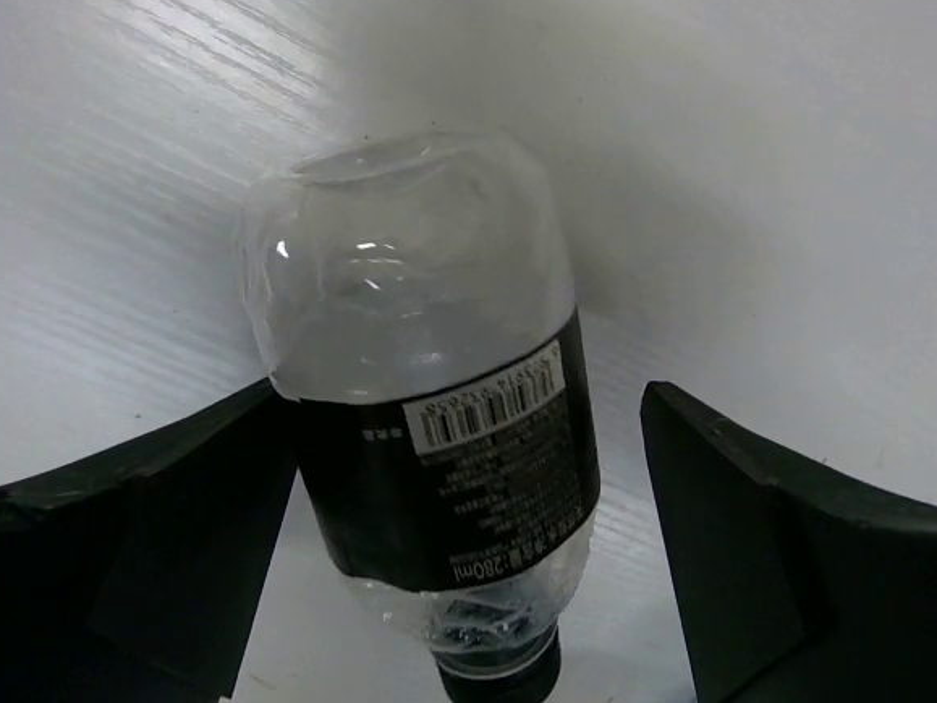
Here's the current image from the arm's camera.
Prompt: How far is the bottle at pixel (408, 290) from my fingertips?
Response: ~0.040m

